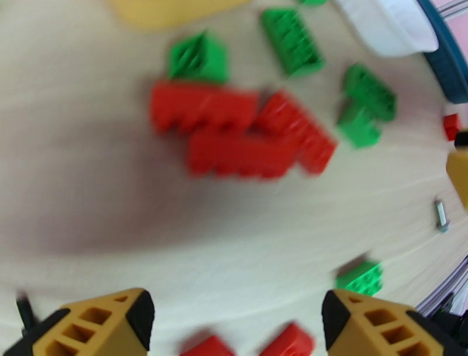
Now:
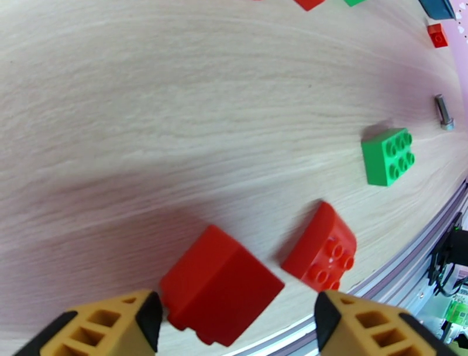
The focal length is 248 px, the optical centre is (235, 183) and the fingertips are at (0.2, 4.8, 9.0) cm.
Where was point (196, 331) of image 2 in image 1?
out of view
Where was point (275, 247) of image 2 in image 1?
[250, 352]
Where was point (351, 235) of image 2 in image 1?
[310, 342]
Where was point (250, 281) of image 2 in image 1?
out of view
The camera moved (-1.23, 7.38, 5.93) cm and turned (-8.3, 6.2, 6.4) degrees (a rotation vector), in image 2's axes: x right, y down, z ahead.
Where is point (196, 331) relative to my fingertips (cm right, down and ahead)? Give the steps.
Same point in image 1: out of view, so can't triangulate
Depth by eye ≈ 8.2 cm
Right of the camera ≈ -1.5 cm
Down from the camera ≈ 5.8 cm
Offset = (right, down, depth) - fingertips = (-1.5, 5.8, 8.2) - (0.2, 4.8, 9.0) = (-1.7, 1.0, -0.8) cm
Between the fingers? yes
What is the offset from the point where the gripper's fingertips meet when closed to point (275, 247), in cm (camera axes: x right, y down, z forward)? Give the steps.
Same point in image 1: (250, 352)
Lens distortion: too large to triangulate
Depth by eye ≈ 13.1 cm
Right of the camera = (x - centre x) · depth / focal length = (275 - 235) · 13.1 / 248 = 2.1 cm
Down from the camera = (y - centre y) · depth / focal length = (247 - 183) · 13.1 / 248 = 3.4 cm
Offset = (right, down, depth) - fingertips = (2.1, 3.4, 13.1) - (0.2, 4.8, 9.0) = (1.9, -1.4, 4.1) cm
Between the fingers? no
